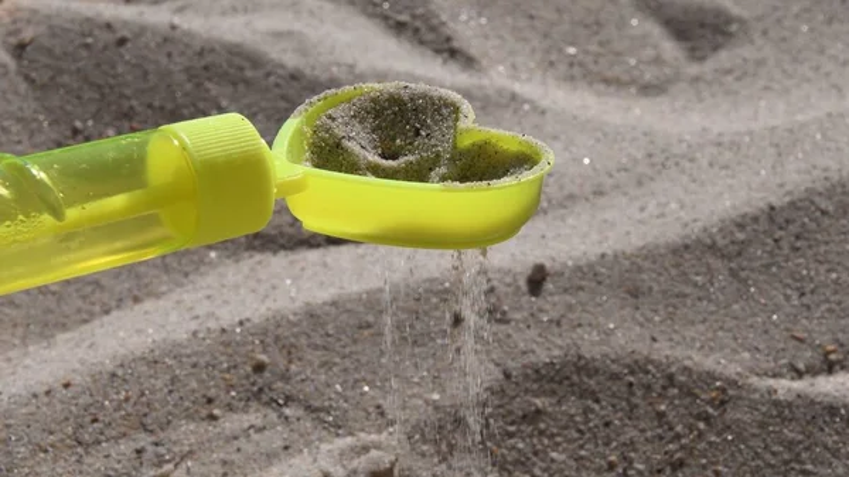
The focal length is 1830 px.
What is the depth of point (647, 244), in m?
0.578
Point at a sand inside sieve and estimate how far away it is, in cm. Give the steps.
Position in the image: (409, 140)
Edge pixels: (313, 126), (536, 160)
Size in the image = sqrt((536 - 313)^2 + (160 - 126)^2) = 226 px
Real size ≈ 5.4 cm
Depth = focal length * real size / size in the image = 1830 * 5.4 / 226 = 43.7 cm
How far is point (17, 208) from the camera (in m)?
0.375
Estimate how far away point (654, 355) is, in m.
0.538
